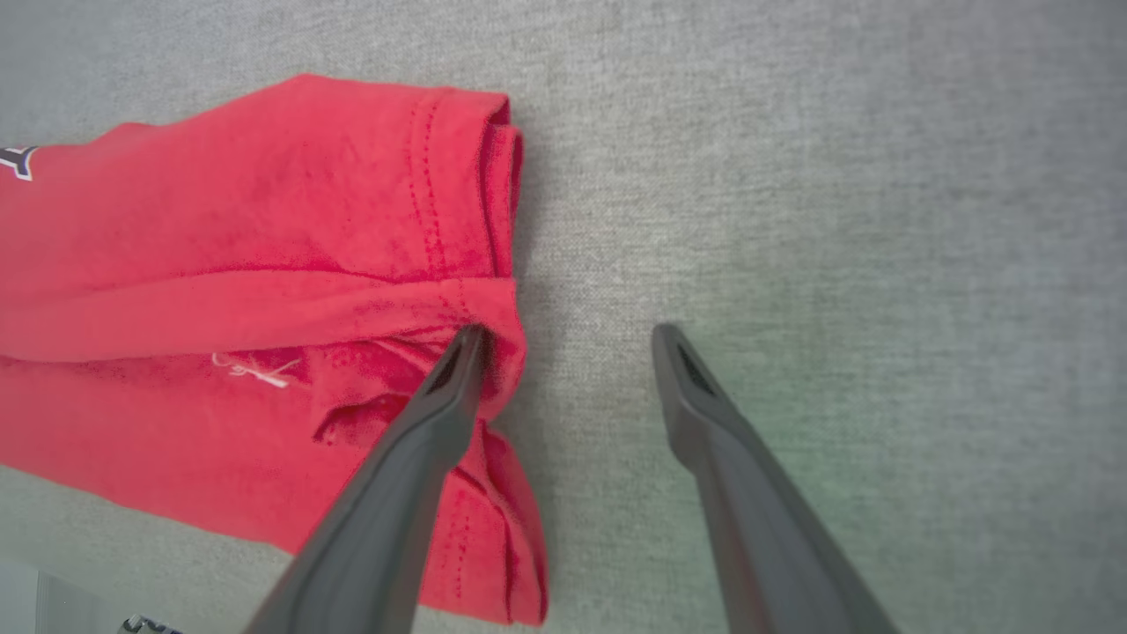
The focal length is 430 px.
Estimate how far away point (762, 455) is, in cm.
7.0
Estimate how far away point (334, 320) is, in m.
0.109
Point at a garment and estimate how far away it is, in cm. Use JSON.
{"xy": [219, 265], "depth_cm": 12.9}
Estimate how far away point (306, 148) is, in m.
0.107
